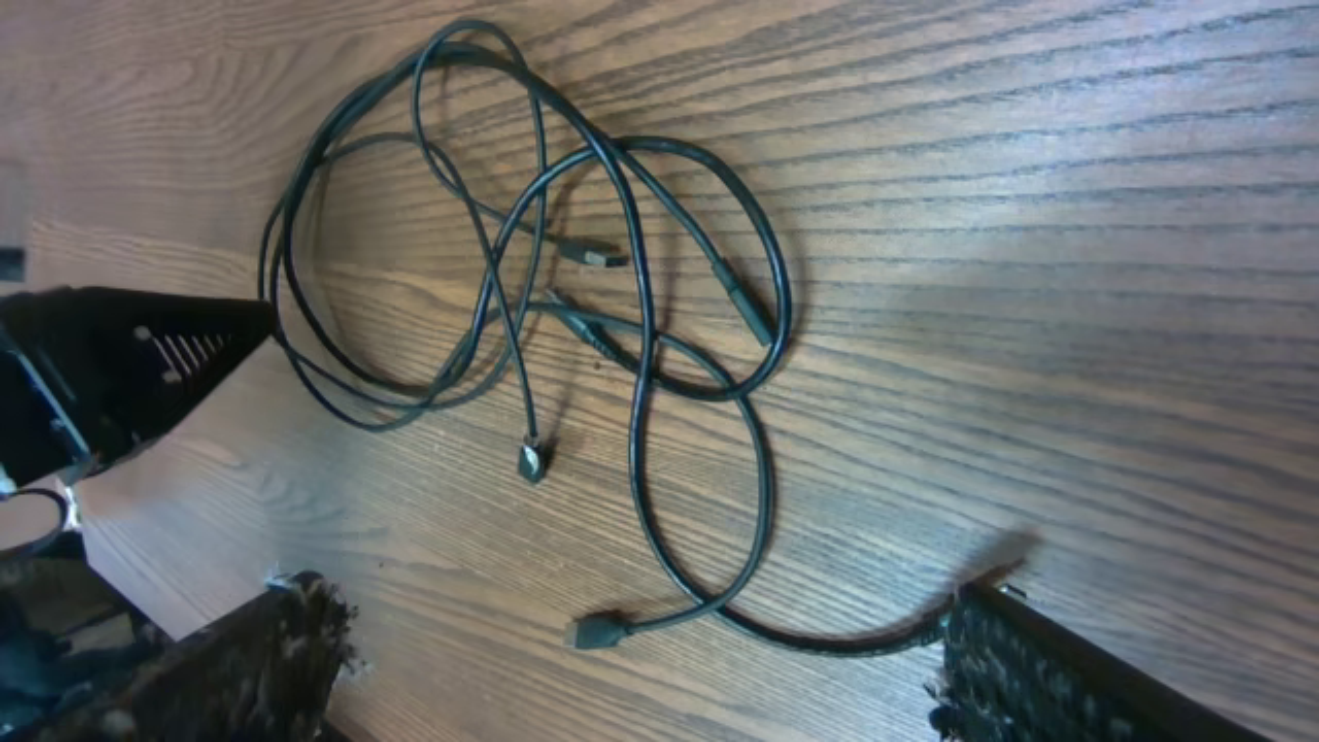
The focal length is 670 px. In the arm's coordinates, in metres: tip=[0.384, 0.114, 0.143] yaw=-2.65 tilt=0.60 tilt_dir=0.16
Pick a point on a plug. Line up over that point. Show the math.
Plug: pixel (598, 629)
Going straight down, the gripper lands at: (906, 381)
Offset right in the picture ≈ -0.127 m
Offset up in the picture ≈ -0.140 m
Picture right, in the arm's axes = (cos(yaw), sin(yaw)) = (cos(-2.65), sin(-2.65)) = (-0.882, -0.472)
Picture up, in the arm's axes = (-sin(yaw), cos(yaw)) = (0.472, -0.882)
Move = offset right * picture right + offset up * picture up = -0.127 * (-0.882, -0.472) + (-0.140) * (0.472, -0.882) = (0.046, 0.183) m
Goal = tip + move = (0.384, 0.114) + (0.046, 0.183) = (0.430, 0.297) m
Distance to move = sqrt(0.046^2 + 0.183^2) = 0.189 m
Lined up to begin with (within 0.02 m)? 0.189 >= 0.02, so no
